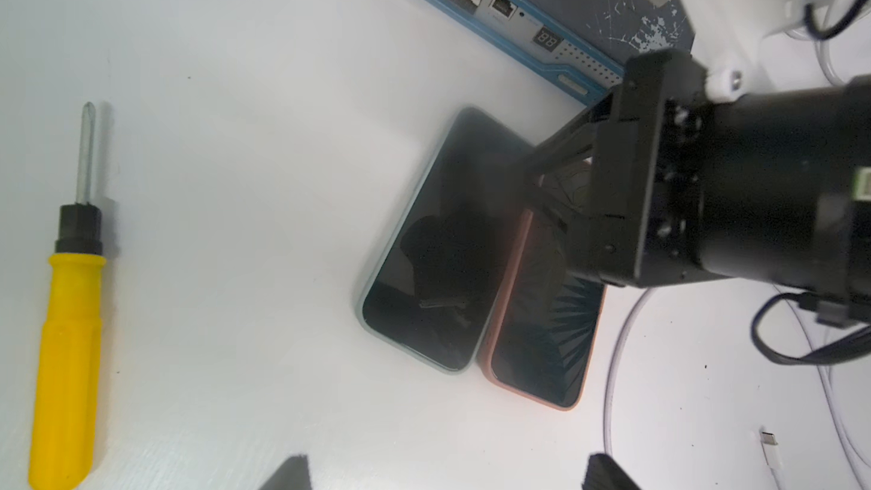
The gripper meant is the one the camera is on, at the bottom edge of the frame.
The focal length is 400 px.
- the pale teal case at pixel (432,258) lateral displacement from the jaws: Left: 0.7 cm
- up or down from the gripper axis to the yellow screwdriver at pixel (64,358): Down
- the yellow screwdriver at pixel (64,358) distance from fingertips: 17.6 cm
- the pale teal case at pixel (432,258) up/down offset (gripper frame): Down: 2.6 cm
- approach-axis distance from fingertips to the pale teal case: 14.2 cm
